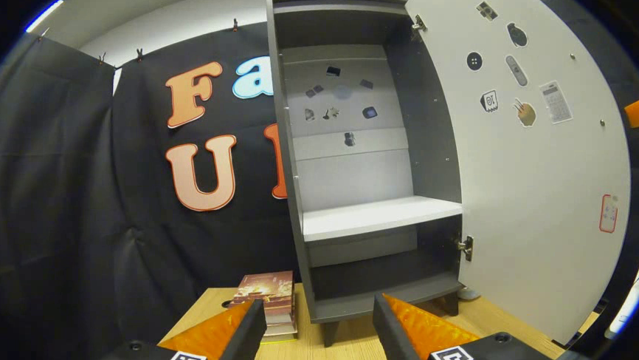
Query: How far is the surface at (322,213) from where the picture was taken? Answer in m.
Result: 0.632 m
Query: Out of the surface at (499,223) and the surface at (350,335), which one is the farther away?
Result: The surface at (350,335)
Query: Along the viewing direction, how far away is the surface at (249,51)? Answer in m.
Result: 0.914 m
